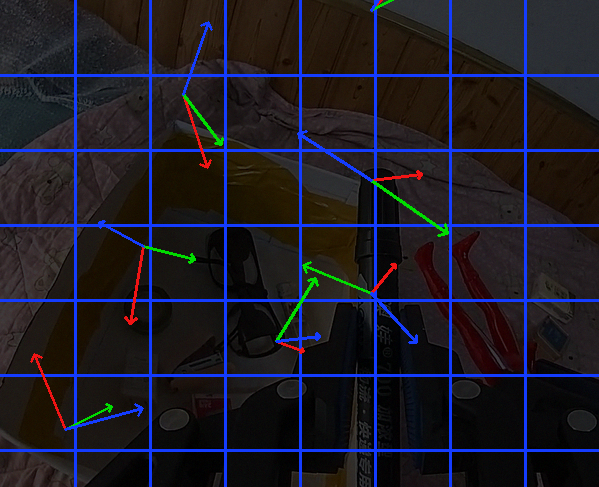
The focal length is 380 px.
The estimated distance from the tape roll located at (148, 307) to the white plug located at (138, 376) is 75 millimetres.
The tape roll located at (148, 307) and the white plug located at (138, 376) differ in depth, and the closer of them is the white plug.
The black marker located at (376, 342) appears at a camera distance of 111 millimetres.
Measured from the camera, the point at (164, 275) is 369 millimetres away.
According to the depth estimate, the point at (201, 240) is 409 millimetres from the camera.
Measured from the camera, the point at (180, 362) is 302 millimetres away.
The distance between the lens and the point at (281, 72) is 575 millimetres.
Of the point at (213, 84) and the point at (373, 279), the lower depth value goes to the point at (373, 279).
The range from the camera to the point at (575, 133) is 504 millimetres.
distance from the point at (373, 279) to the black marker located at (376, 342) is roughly 21 millimetres
